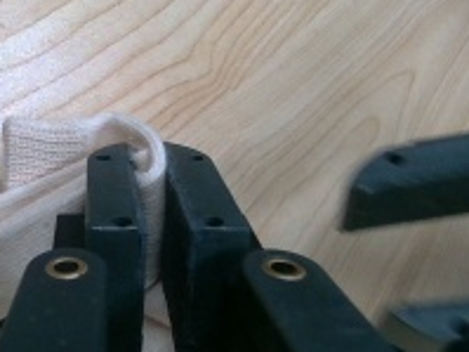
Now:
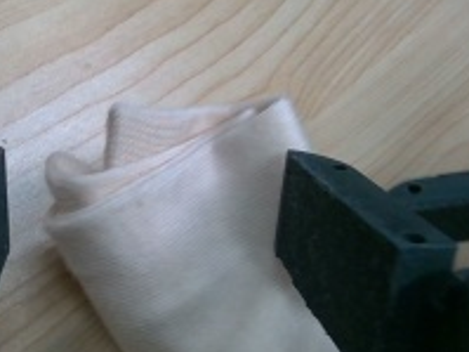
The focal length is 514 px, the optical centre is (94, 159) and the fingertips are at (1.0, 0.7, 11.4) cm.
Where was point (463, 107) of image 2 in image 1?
[370, 82]
